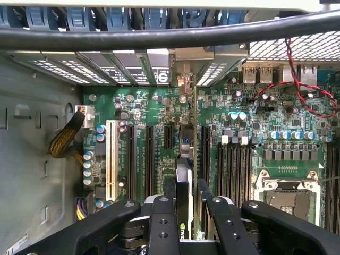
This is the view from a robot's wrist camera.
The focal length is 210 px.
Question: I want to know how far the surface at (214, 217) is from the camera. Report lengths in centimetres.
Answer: 9.2 centimetres

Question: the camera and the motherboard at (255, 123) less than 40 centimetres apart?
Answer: yep

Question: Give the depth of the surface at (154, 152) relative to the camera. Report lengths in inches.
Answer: 9.2 inches

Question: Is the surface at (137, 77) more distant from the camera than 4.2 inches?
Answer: yep

